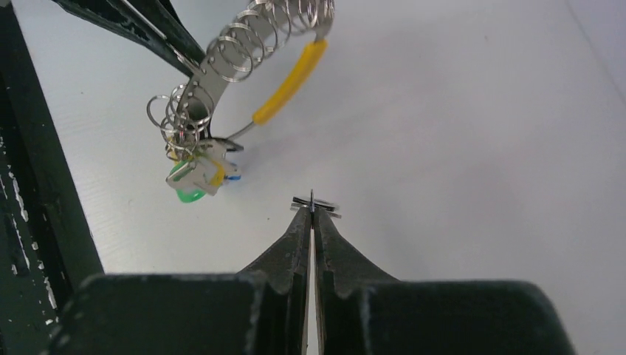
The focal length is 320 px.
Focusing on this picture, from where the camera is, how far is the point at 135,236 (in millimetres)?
292

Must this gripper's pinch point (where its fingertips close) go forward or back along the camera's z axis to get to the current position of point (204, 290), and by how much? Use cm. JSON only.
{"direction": "back", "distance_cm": 11.7}

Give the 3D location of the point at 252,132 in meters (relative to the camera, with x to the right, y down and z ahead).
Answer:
(-0.067, -0.049, 0.338)

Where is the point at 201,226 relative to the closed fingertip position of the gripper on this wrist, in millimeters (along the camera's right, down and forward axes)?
(-109, 30, 156)

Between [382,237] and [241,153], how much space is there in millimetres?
174

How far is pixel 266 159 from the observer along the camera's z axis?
33.4 centimetres

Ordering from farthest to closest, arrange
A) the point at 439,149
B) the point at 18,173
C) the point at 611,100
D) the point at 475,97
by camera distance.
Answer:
1. the point at 611,100
2. the point at 475,97
3. the point at 439,149
4. the point at 18,173

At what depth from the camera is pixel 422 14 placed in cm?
42.0

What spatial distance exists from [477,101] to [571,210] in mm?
184

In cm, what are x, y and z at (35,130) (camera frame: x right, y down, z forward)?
(-27.2, -4.6, 30.5)

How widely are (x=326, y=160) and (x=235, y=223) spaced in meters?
0.116

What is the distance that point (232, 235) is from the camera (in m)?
0.310

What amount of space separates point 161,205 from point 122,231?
4.0 cm

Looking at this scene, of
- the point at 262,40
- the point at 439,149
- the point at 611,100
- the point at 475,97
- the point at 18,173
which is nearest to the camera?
the point at 262,40

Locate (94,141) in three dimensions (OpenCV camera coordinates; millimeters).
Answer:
(-213, -35, 302)

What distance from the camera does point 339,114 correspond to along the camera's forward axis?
363mm

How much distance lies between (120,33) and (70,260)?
0.243 m

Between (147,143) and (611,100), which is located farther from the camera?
(611,100)

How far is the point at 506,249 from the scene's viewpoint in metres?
0.370

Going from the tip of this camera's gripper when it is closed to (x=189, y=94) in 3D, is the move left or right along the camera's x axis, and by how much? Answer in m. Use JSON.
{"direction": "left", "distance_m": 0.063}

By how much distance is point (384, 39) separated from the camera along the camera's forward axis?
39.8cm

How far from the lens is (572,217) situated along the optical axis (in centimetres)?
40.0

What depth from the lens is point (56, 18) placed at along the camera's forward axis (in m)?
0.319

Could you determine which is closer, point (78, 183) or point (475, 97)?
point (78, 183)

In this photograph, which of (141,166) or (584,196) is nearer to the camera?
(141,166)

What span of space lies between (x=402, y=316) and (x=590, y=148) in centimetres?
54.5

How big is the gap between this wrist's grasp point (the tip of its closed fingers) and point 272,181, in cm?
18.6
